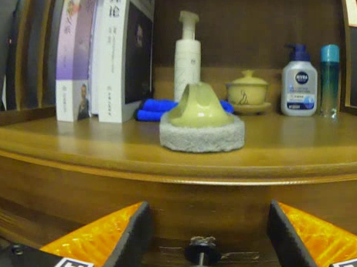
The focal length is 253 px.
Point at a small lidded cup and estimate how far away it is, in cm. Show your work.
Pixel: (247, 93)
Endpoints: (227, 94), (267, 90)
Span in the image = √((267 − 227)² + (94 − 90)²) = 40 px
Actual span ≈ 6.7 cm
Depth = focal length × actual span ÷ span in the image = 253 × 6.7 ÷ 40 = 42.4 cm
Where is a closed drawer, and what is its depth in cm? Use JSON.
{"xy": [209, 217], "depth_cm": 15.3}
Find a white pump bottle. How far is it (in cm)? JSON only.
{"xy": [187, 55], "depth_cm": 39.7}
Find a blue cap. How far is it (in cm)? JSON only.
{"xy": [299, 54], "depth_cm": 40.7}
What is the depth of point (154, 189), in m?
0.153
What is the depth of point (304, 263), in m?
0.079
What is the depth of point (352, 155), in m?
0.181
